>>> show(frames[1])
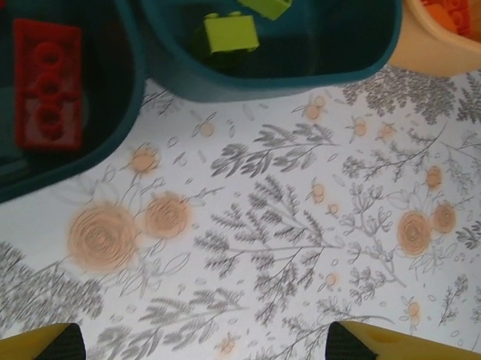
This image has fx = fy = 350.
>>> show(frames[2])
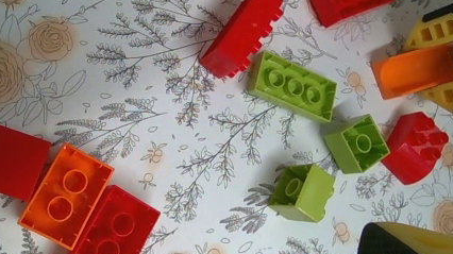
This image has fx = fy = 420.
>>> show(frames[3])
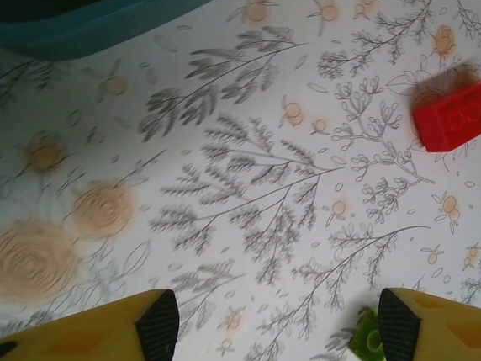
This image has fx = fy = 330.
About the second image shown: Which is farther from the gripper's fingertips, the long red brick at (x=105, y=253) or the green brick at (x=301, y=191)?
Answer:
green brick
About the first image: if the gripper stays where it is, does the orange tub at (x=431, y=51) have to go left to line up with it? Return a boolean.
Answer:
true
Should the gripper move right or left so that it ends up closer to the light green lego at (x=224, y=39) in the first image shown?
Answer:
right
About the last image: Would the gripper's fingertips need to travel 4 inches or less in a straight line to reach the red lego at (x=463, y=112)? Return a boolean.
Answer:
false
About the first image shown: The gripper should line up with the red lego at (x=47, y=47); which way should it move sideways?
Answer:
left
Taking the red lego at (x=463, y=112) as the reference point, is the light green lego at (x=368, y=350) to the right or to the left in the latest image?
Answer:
left
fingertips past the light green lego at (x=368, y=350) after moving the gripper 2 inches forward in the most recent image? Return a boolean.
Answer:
false
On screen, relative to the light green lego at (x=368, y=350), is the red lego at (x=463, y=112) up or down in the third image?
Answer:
up
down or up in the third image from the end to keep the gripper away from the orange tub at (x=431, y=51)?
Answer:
down
